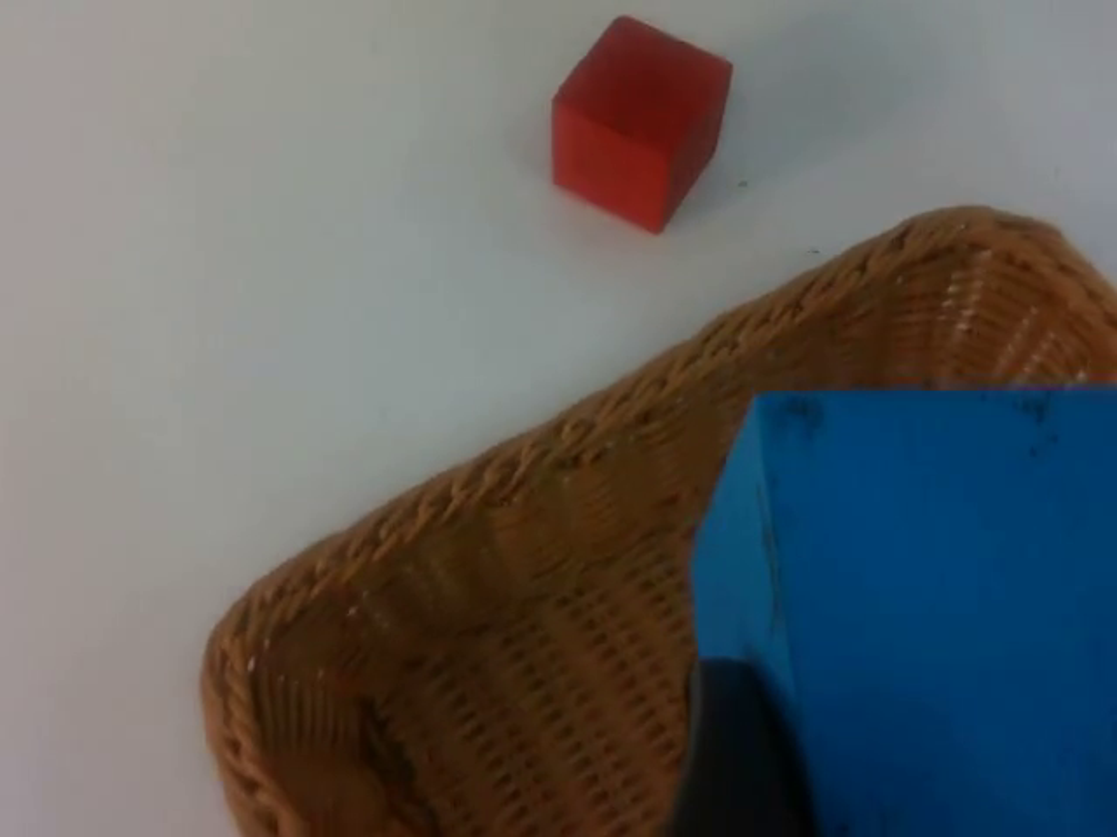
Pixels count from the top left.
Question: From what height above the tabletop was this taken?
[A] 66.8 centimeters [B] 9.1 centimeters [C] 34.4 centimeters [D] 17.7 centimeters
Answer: C

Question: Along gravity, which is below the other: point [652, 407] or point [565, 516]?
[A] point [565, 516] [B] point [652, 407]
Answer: A

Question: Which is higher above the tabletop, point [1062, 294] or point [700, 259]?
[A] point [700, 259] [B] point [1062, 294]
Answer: B

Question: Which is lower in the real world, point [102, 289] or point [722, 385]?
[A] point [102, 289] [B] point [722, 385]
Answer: A

